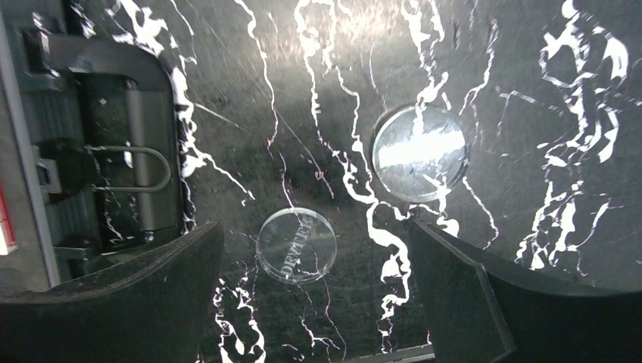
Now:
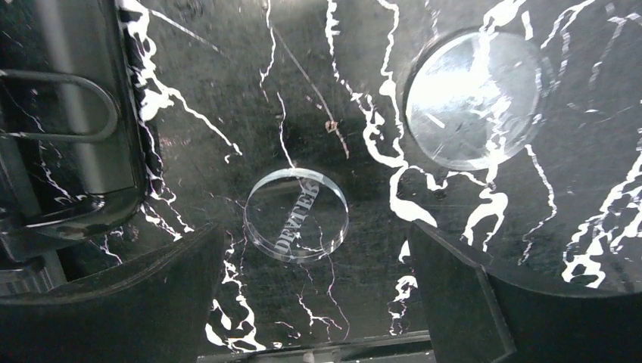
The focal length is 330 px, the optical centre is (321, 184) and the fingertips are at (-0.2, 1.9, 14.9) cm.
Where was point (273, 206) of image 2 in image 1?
[278, 238]
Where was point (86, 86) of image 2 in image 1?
[152, 153]
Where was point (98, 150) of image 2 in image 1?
[153, 198]
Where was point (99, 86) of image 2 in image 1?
[161, 153]
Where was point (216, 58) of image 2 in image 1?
[237, 132]
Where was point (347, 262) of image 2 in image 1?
[339, 284]
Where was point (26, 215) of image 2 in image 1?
[99, 247]
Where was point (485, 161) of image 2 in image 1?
[435, 194]
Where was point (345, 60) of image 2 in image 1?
[326, 129]
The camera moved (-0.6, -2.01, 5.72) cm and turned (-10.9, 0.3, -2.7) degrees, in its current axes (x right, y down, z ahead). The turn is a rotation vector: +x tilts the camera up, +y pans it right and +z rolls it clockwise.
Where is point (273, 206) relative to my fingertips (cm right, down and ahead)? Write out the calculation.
In image 1: (278, 238)
Lens distortion: small
Without the rotation = (278, 238) rotated by (10.9, -0.3, 2.7) degrees = (276, 173)
Shift in y = 173 - 206 = -33 px
Pixels from centre = 173 - 184 = -11 px
Depth = (focal length * move down - pixels from centre * move ahead) / shift = (330 * (-2.01) - (-11) * 5.72) / (-33) = (-663.3 - (-62.92)) / (-33) = -600.38 / (-33) = 18.2 cm
Right of the camera = (x - centre x) * depth / focal length = (273 - 321) * 18.2 / 330 = -2.6 cm
Down from the camera = (y - centre y) * depth / focal length = (206 - 184) * 18.2 / 330 = 1.2 cm
Offset = (right, down, depth) - fingertips = (-2.6, 1.2, 18.2) - (-0.2, 1.9, 14.9) = (-2.4, -0.7, 3.3) cm
Would closing now pinch that exact spot? no
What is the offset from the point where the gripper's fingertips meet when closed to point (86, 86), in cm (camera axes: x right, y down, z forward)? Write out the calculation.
In image 1: (152, 153)
Lens distortion: small
Without the rotation = (152, 153) rotated by (10.9, -0.3, 2.7) degrees = (146, 79)
Shift in x = 146 - 86 = 60 px
Pixels from centre = 146 - 321 = -175 px
Depth = (focal length * move right - pixels from centre * move ahead) / shift = (330 * (-0.6) - (-175) * 5.72) / 60 = (-198 - (-1001)) / 60 = 803 / 60 = 13.4 cm
Right of the camera: about -9.7 cm
Down from the camera: about -4.1 cm
Offset = (right, down, depth) - fingertips = (-9.7, -4.1, 13.4) - (-0.2, 1.9, 14.9) = (-9.5, -6.0, -1.5) cm
Would closing now pinch that exact spot? no
